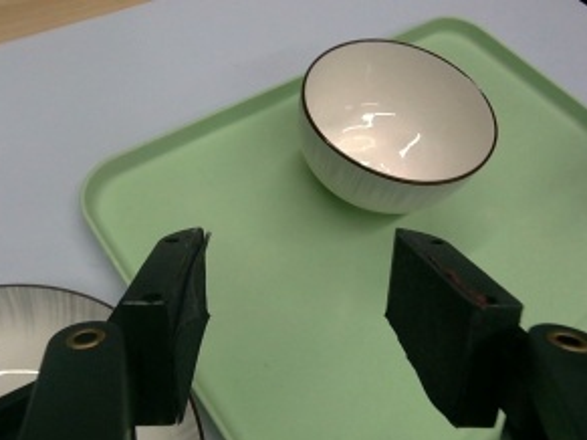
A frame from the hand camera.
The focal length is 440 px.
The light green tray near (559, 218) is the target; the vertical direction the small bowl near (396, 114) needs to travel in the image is down.
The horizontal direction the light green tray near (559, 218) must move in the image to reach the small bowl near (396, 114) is left.
